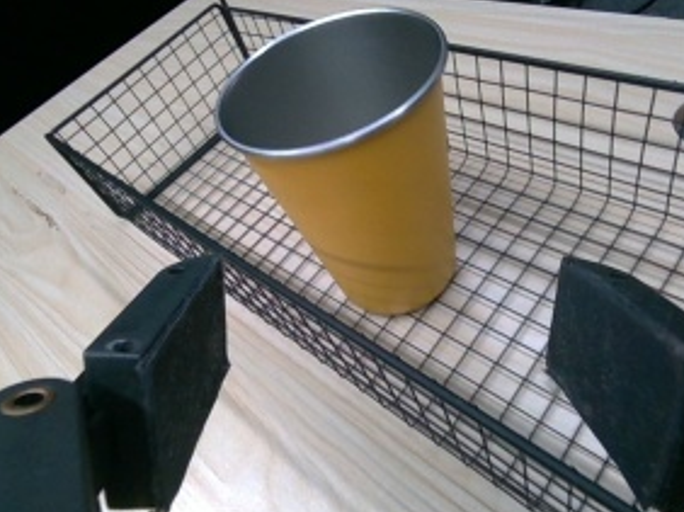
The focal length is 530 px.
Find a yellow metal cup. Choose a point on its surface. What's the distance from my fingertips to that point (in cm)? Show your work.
Where the fingertips would meet: at (378, 280), depth ≈ 11.2 cm
Yellow metal cup: at (331, 100), depth ≈ 23.0 cm
Forward = object depth − fingertip depth = 23.0 − 11.2 = 11.8 cm
Right of the fingertips ≈ -1.1 cm
Down from the fingertips ≈ -7.1 cm
Straight-line distance = √(forward² + right² + down²) = √(11.8² + (-1.1)² + (-7.1)²) = 13.8 cm
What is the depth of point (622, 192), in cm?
25.7
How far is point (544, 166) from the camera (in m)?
0.284
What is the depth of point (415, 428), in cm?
21.3
